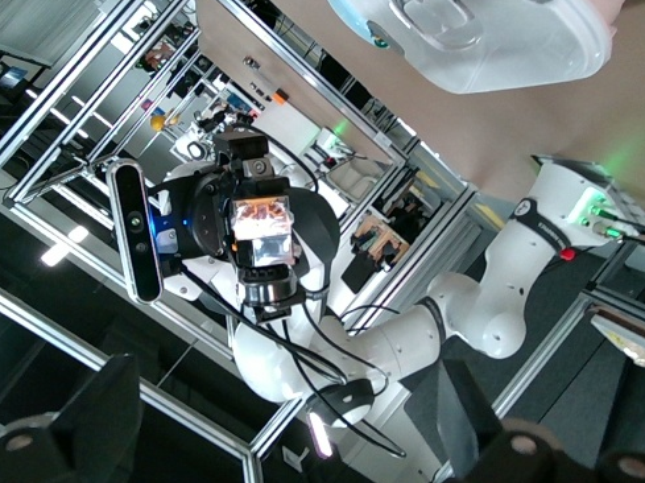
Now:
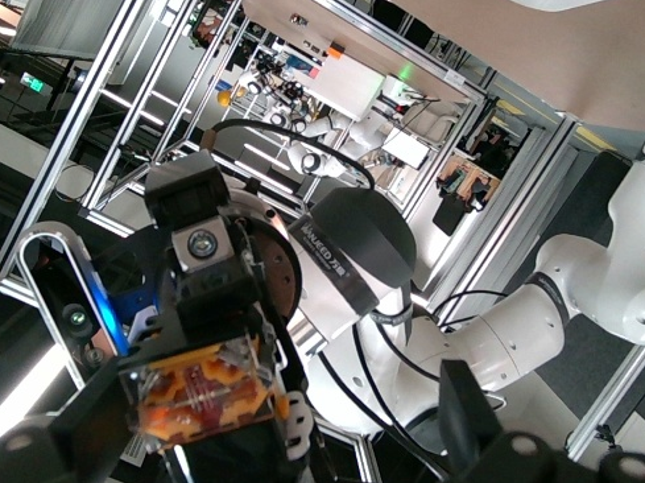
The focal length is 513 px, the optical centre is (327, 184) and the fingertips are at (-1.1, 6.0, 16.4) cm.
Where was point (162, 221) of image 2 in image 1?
[234, 156]
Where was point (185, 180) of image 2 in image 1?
[249, 138]
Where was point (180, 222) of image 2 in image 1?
[245, 157]
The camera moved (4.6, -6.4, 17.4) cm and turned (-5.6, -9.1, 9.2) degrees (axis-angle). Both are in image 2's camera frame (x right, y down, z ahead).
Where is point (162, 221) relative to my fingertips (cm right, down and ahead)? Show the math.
Same point in image 1: (234, 156)
Lens distortion: small
Corrected for the turn = (234, 156) rotated by (5.6, 9.1, -9.2) degrees = (308, 115)
Disparity in x = 308 − 162 = 146 px
Pixels from centre = 308 − 327 = -19 px
Depth = (focal length × move right − pixels from centre × move ahead) / disparity = (513 × 4.6 − (-19) × 17.4) / 146 = (2359.8 − (-330.6)) / 146 = 2690.4 / 146 = 18.4 cm
Right of the camera = (x − centre x) × depth / focal length = (162 − 327) × 18.4 / 513 = -5.9 cm
Down from the camera = (y − centre y) × depth / focal length = (221 − 184) × 18.4 / 513 = 1.3 cm
Offset = (right, down, depth) − fingertips = (-5.9, 1.3, 18.4) − (-1.1, 6.0, 16.4) = (-4.8, -4.7, 2.0) cm
Between the fingers? no
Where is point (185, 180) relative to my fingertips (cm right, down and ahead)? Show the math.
Same point in image 1: (249, 138)
Lens distortion: small
Corrected for the turn = (249, 138) rotated by (5.6, 9.1, -9.2) degrees = (320, 94)
Disparity in x = 320 − 185 = 135 px
Pixels from centre = 320 − 327 = -7 px
Depth = (focal length × move right − pixels from centre × move ahead) / disparity = (513 × 4.6 − (-7) × 17.4) / 135 = (2359.8 − (-121.8)) / 135 = 2481.6 / 135 = 18.4 cm
Right of the camera = (x − centre x) × depth / focal length = (185 − 327) × 18.4 / 513 = -5.1 cm
Down from the camera = (y − centre y) × depth / focal length = (180 − 184) × 18.4 / 513 = -0.1 cm
Offset = (right, down, depth) − fingertips = (-5.1, -0.1, 18.4) − (-1.1, 6.0, 16.4) = (-4.0, -6.1, 2.0) cm
Between the fingers? no
